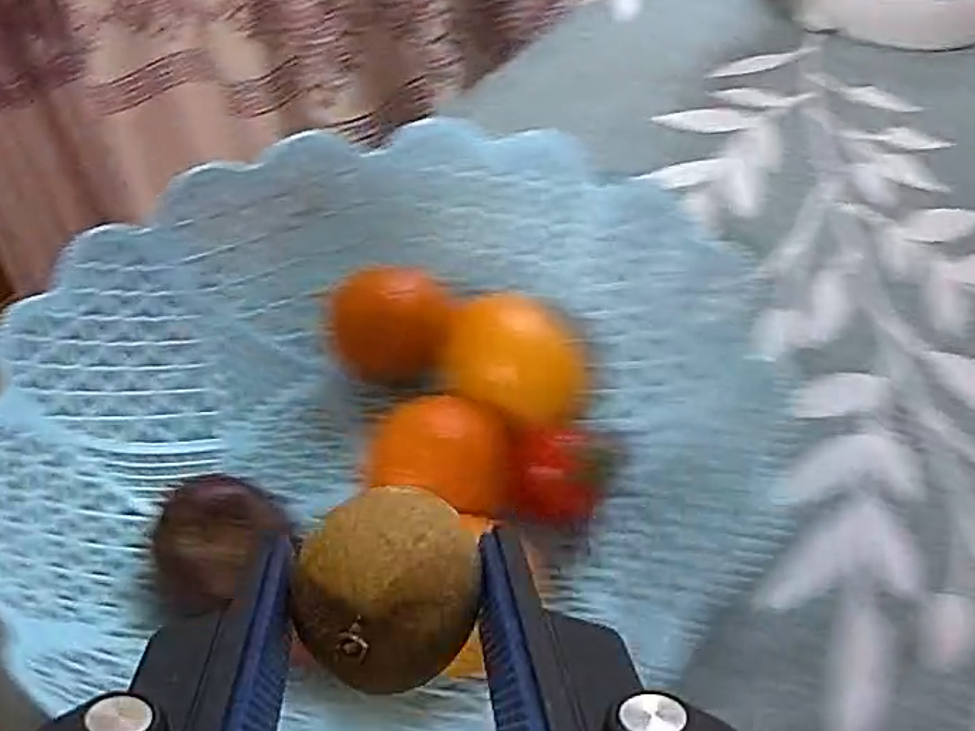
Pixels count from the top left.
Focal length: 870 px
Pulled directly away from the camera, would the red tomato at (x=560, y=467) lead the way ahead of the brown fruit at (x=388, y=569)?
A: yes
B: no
A: yes
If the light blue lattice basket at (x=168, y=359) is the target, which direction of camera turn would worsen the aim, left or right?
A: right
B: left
A: right
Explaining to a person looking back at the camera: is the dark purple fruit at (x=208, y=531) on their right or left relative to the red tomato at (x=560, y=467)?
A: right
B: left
A: right
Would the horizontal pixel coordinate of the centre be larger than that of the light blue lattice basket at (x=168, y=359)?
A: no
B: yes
B: yes
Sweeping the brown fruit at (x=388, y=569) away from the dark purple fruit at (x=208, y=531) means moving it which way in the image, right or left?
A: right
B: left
A: right
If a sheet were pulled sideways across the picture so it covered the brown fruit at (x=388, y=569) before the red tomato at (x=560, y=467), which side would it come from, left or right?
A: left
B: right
A: left
